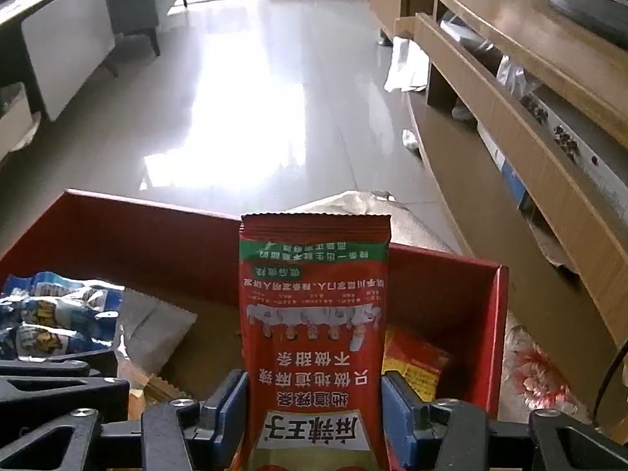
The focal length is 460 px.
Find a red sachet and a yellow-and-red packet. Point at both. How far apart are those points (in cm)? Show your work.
Red sachet: at (316, 354), depth ≈ 13.6 cm
Yellow-and-red packet: at (411, 360), depth ≈ 20.1 cm
Gap across the image ≈ 4.5 cm
Depth gap = 20.1 - 13.6 = 6.5 cm
Total distance = √(gap across the image² + depth gap²) = √(4.5² + 6.5²) = 7.9 cm
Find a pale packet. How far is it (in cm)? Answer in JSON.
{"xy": [155, 329], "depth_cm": 23.1}
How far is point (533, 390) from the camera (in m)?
0.232
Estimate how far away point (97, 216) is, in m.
0.269
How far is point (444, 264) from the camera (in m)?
0.212
